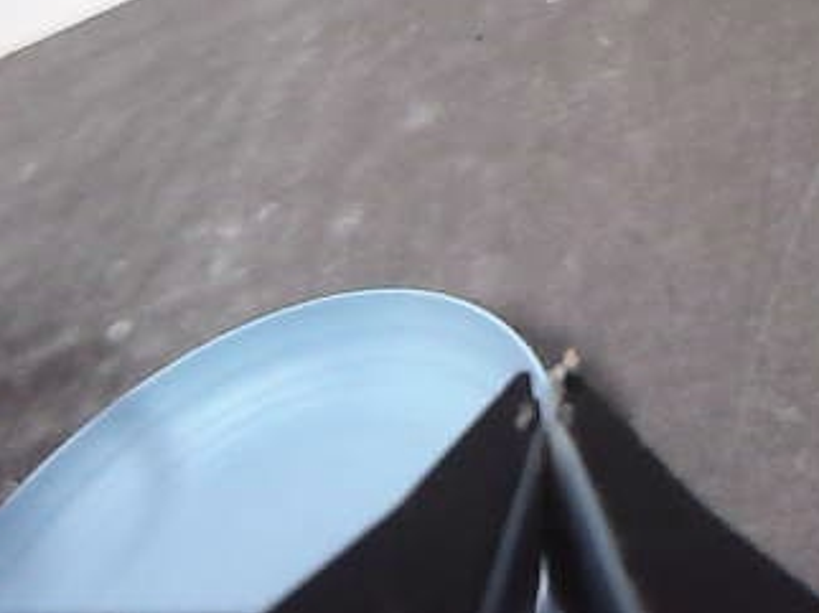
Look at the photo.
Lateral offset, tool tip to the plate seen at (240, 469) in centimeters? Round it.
9 cm to the left
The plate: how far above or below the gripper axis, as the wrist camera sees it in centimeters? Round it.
13 cm down
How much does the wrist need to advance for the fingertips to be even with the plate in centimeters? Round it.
approximately 18 cm
